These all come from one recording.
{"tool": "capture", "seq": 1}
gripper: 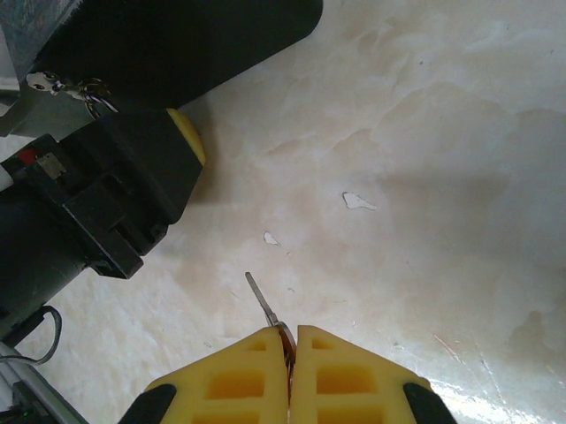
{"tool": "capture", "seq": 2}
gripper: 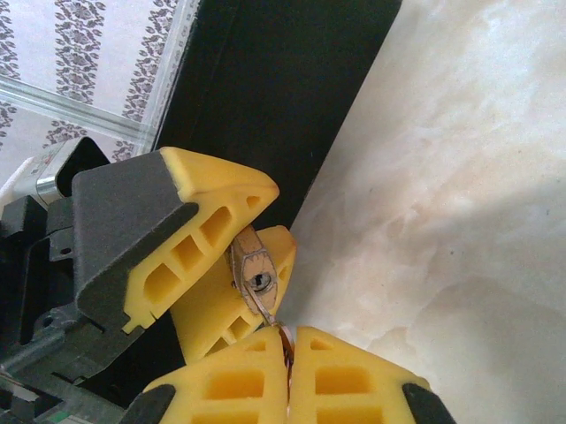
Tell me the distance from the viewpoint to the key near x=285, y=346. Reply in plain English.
About 79 millimeters from the camera.
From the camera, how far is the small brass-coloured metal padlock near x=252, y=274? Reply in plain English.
The small brass-coloured metal padlock near x=252, y=274 sits about 115 millimeters away.
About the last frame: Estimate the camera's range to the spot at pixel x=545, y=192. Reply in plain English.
It's about 91 millimeters away.
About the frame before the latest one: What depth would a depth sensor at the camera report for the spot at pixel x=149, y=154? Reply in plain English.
Depth: 166 millimeters.
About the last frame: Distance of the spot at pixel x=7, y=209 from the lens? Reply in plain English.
Roughly 119 millimeters from the viewpoint.
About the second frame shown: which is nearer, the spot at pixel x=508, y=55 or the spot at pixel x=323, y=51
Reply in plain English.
It looks like the spot at pixel x=508, y=55 is nearer.
